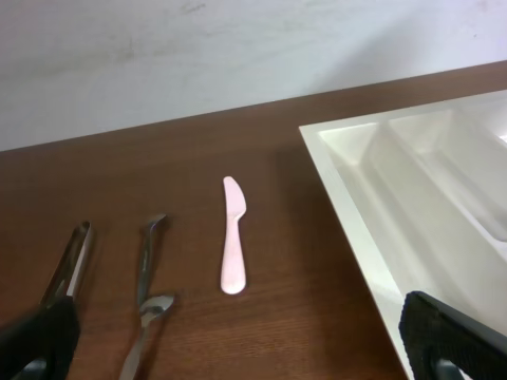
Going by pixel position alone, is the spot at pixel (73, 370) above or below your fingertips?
Below.
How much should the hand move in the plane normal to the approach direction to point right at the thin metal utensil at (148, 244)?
0.098 m left, 0.135 m down.
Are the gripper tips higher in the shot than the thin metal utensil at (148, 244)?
No.
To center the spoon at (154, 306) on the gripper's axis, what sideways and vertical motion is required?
0.074 m left, 0.144 m down.
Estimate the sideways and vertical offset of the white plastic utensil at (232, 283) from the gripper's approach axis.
0.008 m left, 0.132 m down.
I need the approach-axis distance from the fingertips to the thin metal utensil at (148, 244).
~0.225 m.
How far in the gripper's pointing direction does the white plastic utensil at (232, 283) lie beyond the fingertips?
~0.163 m.
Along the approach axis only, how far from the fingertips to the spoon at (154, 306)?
~0.147 m.
